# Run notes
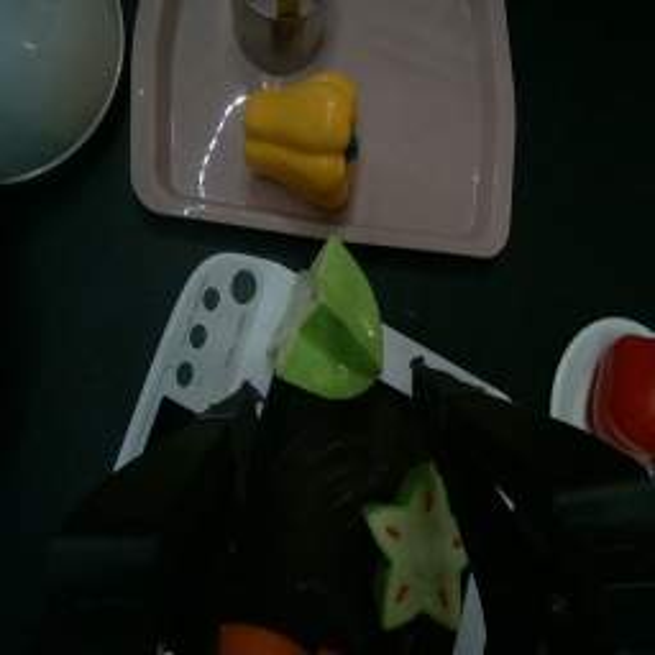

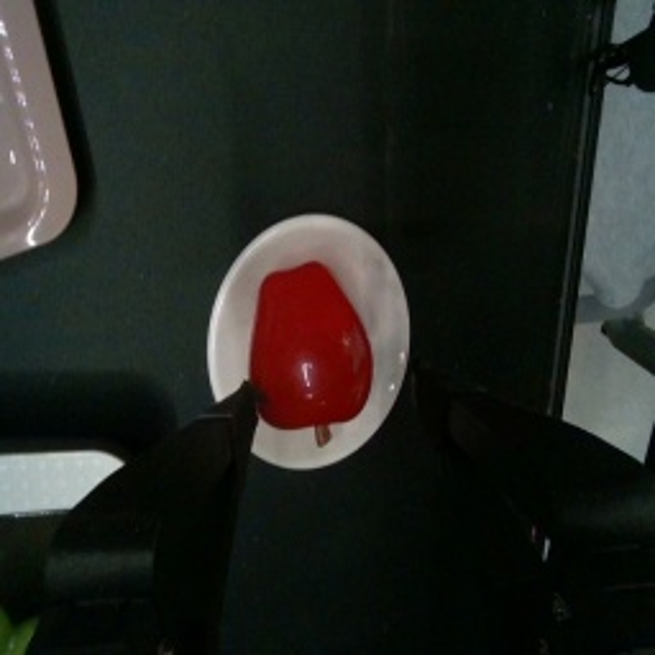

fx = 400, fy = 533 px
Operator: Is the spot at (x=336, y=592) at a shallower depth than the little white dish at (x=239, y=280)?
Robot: no
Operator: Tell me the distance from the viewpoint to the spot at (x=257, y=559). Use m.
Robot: 0.232
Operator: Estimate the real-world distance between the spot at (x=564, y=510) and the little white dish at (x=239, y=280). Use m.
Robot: 0.143
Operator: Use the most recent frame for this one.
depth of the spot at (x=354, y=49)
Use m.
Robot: 0.170
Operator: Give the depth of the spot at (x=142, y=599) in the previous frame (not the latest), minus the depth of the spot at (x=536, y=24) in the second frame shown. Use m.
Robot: -0.113
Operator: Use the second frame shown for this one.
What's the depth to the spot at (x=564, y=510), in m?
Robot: 0.072
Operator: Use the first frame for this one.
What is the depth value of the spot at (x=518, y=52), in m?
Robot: 0.249
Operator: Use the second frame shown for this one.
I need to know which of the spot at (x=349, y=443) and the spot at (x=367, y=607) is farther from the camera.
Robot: spot at (x=367, y=607)
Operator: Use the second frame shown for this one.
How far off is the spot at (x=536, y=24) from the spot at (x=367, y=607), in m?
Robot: 0.264
